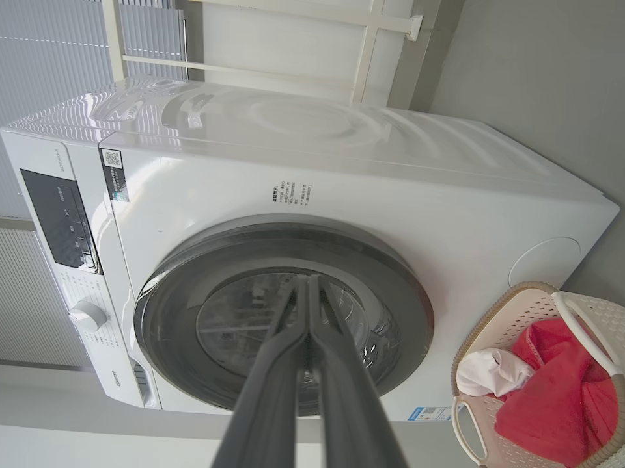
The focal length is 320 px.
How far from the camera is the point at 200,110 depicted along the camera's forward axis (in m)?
0.582

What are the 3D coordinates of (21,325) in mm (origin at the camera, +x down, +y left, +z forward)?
(519, 1665, 1682)

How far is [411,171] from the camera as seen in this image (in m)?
0.437

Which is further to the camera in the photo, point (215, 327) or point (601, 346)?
point (215, 327)

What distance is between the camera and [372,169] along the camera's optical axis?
1.402ft

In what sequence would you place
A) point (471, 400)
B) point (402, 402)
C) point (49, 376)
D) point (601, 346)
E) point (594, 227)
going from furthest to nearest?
point (49, 376)
point (402, 402)
point (471, 400)
point (594, 227)
point (601, 346)

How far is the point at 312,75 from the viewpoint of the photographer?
4.327 ft

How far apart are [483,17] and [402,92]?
0.344m

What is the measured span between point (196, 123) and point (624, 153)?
2.133 ft

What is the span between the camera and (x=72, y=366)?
1888 millimetres

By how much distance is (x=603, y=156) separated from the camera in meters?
0.524

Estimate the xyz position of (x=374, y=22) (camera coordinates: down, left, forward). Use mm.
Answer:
(-746, -215, 1187)

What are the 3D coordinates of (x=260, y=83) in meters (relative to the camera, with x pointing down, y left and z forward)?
(-0.593, 0.210, 1.301)

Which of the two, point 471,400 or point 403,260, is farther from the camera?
point 471,400

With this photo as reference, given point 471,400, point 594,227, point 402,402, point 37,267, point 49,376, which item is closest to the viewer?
point 594,227

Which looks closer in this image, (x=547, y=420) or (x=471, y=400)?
(x=547, y=420)

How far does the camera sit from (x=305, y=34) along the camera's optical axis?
1243 mm

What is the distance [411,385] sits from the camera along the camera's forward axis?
2.128 feet

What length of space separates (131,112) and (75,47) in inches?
37.40

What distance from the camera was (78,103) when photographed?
512 millimetres

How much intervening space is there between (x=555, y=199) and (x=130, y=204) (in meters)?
0.576

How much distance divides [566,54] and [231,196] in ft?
2.238

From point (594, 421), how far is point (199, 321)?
1.865 ft
